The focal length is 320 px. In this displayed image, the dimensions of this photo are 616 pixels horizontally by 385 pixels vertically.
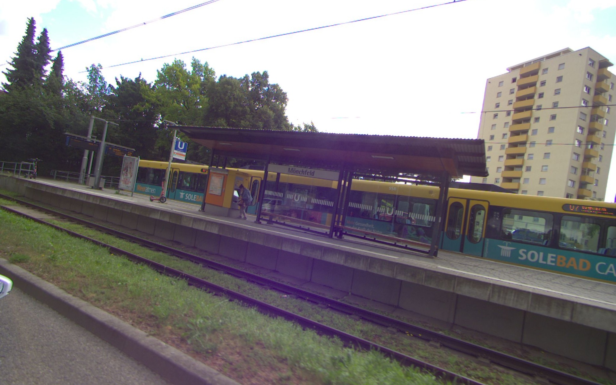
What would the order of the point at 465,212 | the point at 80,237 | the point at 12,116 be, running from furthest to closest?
the point at 12,116, the point at 465,212, the point at 80,237

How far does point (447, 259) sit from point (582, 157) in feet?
260

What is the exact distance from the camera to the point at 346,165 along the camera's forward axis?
35.8ft

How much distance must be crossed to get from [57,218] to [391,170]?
535 inches

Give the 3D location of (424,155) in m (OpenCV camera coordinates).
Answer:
(3.05, -1.16, 8.35)

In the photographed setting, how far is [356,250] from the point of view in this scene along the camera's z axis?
7750 millimetres

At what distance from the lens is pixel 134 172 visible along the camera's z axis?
17.9m

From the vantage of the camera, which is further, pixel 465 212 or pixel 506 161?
pixel 506 161

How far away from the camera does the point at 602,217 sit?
10120 millimetres

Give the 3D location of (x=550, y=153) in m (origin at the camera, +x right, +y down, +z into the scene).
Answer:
(52.75, -10.11, 69.21)

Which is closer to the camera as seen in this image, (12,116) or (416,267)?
(416,267)

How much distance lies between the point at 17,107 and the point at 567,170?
8846 cm

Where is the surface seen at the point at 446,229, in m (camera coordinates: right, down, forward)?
(5.41, 1.08, 12.48)

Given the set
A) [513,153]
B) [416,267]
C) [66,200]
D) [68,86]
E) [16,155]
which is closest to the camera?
[416,267]

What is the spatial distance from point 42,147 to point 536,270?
136 ft

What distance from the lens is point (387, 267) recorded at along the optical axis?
6868 mm

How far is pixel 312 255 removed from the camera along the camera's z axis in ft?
25.8

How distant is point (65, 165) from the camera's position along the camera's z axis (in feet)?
115

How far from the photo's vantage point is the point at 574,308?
5232mm

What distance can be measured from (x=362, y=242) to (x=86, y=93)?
138 ft

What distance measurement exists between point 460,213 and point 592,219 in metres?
4.99

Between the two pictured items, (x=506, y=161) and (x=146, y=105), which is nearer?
(x=146, y=105)

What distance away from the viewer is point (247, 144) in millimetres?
11848
